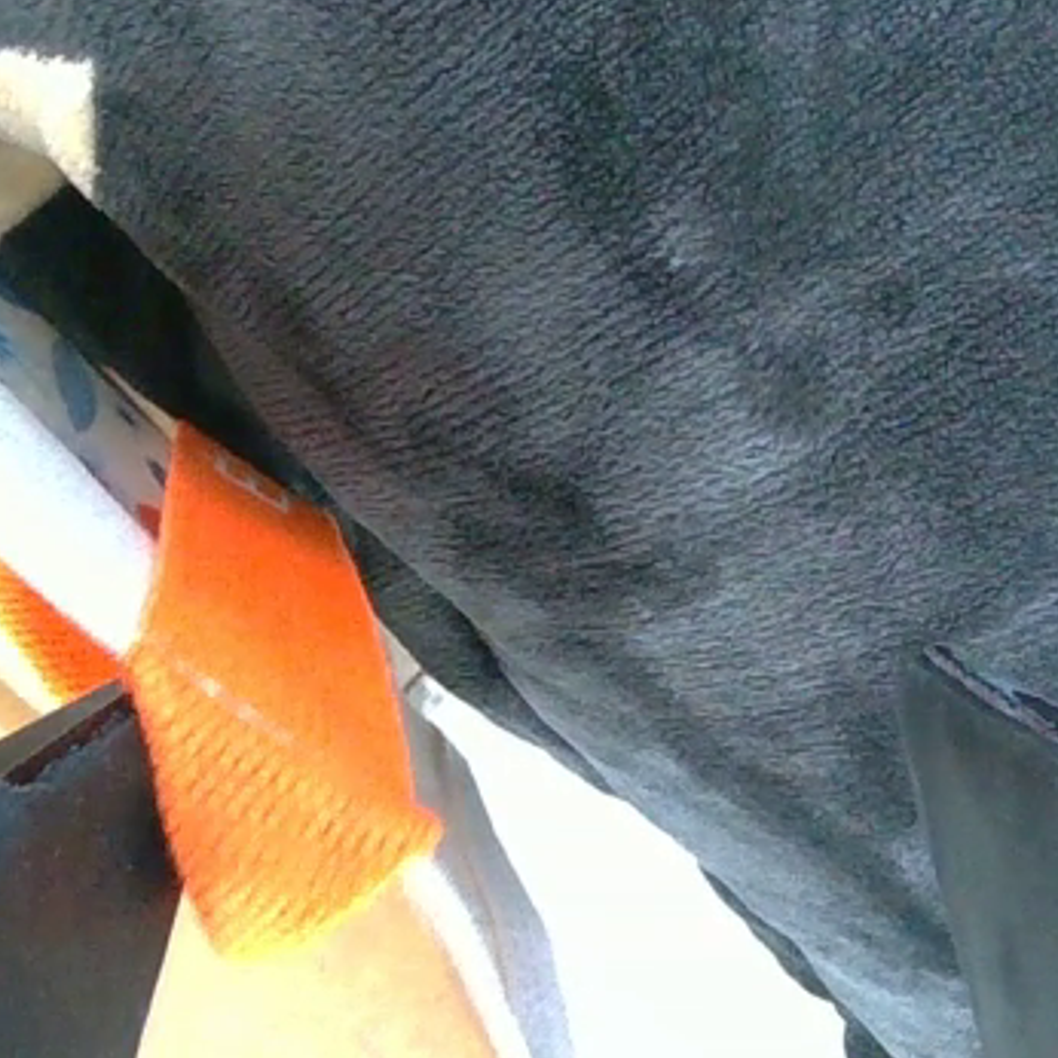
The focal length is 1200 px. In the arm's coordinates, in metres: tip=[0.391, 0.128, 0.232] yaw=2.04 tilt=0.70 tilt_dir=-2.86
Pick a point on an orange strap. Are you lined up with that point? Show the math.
Orange strap: pixel (261, 683)
Going straight down, the gripper lands at: (514, 568)
Error right in the picture ≈ -0.035 m
Error up in the picture ≈ 0.001 m
Picture right, in the arm's axes = (cos(yaw), sin(yaw)) = (cos(2.04), sin(2.04)) = (-0.452, 0.892)
Picture up, in the arm's axes = (-sin(yaw), cos(yaw)) = (-0.892, -0.452)
Move = error right × picture right + error up × picture up = -0.035 × (-0.452, 0.892) + 0.001 × (-0.892, -0.452) = (0.015, -0.032) m
Goal = tip + move = (0.391, 0.128) + (0.015, -0.032) = (0.406, 0.096) m
Length of the move = √(0.015² + (-0.032)²) = 0.035 m
Lined up (within 0.02 m)? 0.035 ≥ 0.02, so no
